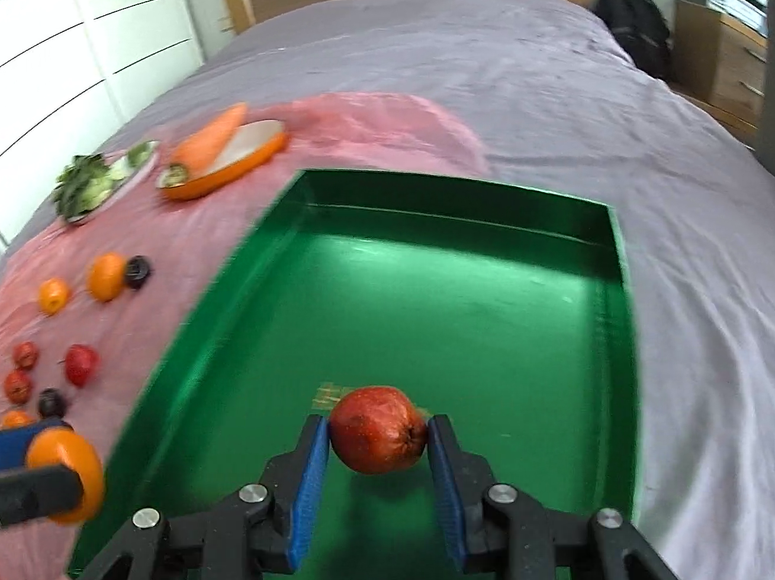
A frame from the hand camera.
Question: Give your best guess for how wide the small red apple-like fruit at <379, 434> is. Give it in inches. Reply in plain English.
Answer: Around 1.2 inches across.

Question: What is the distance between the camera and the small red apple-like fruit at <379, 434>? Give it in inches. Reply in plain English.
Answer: I'd say 4.2 inches.

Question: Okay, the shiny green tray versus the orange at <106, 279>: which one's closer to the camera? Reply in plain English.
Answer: The shiny green tray is closest.

